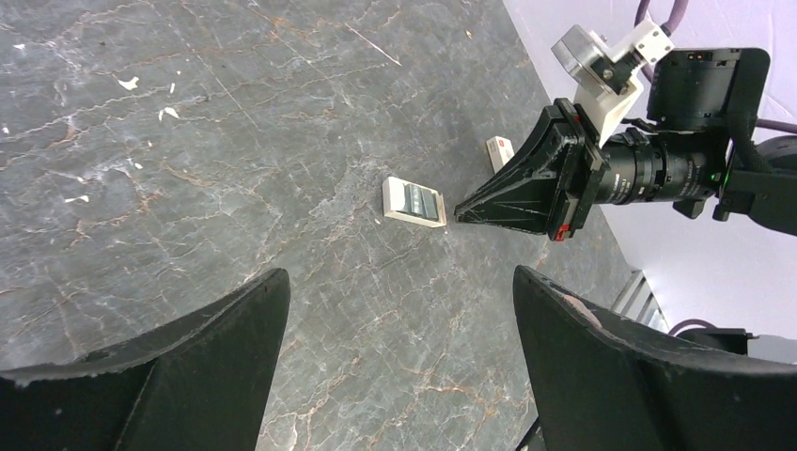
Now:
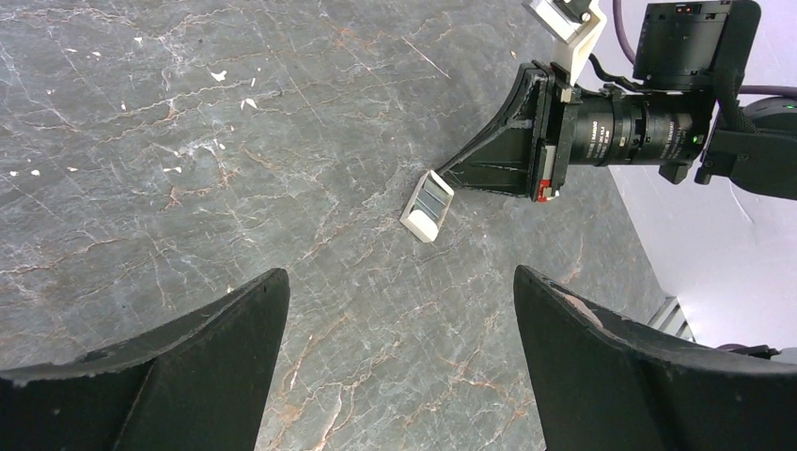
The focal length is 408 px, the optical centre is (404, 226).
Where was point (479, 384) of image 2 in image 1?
[447, 390]
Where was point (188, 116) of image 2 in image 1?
[93, 135]
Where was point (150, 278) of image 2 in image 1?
[57, 329]
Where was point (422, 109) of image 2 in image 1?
[371, 102]
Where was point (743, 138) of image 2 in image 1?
moved
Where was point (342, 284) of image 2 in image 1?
[291, 304]
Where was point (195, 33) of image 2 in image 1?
[96, 35]
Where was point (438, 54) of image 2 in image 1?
[387, 40]
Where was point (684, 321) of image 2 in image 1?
[650, 293]
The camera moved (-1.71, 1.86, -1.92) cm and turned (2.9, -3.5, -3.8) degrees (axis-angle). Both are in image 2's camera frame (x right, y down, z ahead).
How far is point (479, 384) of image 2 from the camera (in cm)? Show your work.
In image 1: (447, 390)
Lens distortion: small
Without the rotation = (447, 390) rotated by (-2.9, 3.5, 3.8) degrees = (462, 419)
Parallax in y = 419 - 384 = 35 px
Pixels from centre = 419 - 226 = 193 px
Depth = (focal length * move down - pixels from centre * move ahead) / parallax = (408 * 1.86 - 193 * (-1.92)) / 35 = (758.88 - (-370.56)) / 35 = 1129.44 / 35 = 32.3 cm
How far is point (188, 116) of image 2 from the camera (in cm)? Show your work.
In image 1: (93, 135)
Lens distortion: small
Without the rotation = (93, 135) rotated by (-2.9, 3.5, 3.8) degrees = (139, 141)
Parallax in x = 139 - 188 = -49 px
Pixels from centre = 139 - 404 = -265 px
Depth = (focal length * move right - pixels from centre * move ahead) / parallax = (408 * (-1.71) - (-265) * (-1.92)) / (-49) = (-697.68 - 508.8) / (-49) = -1206.48 / (-49) = 24.6 cm
